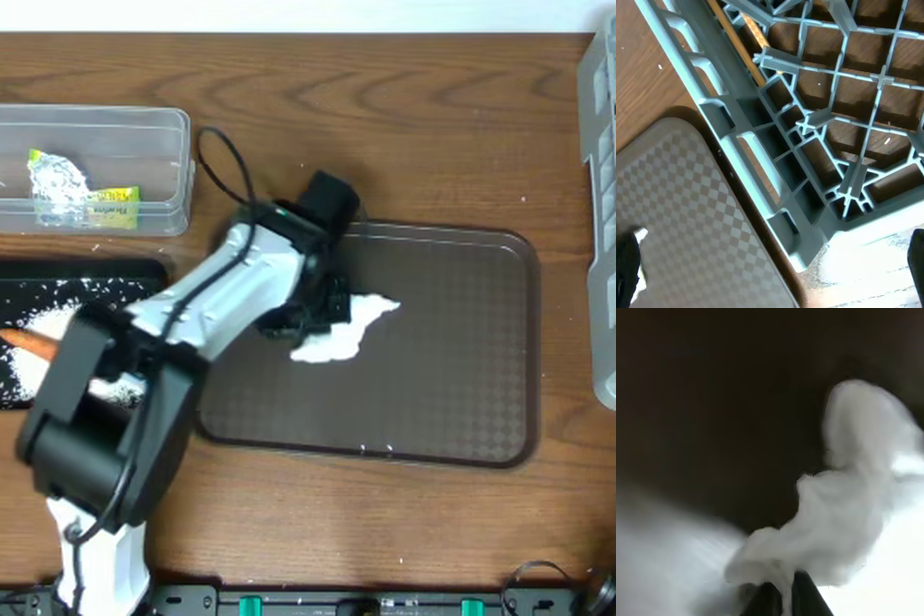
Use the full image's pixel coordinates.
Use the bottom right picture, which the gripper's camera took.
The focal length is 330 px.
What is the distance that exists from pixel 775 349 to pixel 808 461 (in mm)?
35

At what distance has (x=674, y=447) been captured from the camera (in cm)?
9.7

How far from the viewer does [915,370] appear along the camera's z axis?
0.319ft

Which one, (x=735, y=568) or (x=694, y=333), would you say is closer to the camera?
(x=694, y=333)

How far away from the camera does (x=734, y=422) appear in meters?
0.097

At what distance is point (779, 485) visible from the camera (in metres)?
0.106

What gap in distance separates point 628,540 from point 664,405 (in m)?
0.046

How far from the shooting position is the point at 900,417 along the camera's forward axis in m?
0.101

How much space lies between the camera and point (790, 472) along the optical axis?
0.105 meters

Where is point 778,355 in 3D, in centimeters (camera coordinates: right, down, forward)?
(0.2, -2.9, 9.1)

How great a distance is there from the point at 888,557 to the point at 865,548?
14mm

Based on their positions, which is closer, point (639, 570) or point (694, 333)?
point (694, 333)

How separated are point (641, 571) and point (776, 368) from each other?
0.079 meters

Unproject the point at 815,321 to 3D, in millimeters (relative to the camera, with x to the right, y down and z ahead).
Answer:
(12, -38, 89)

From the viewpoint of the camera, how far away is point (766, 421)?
9.8 centimetres

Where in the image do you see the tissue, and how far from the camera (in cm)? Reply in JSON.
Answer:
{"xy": [882, 492], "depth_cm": 10.6}

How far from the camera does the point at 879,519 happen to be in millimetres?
107
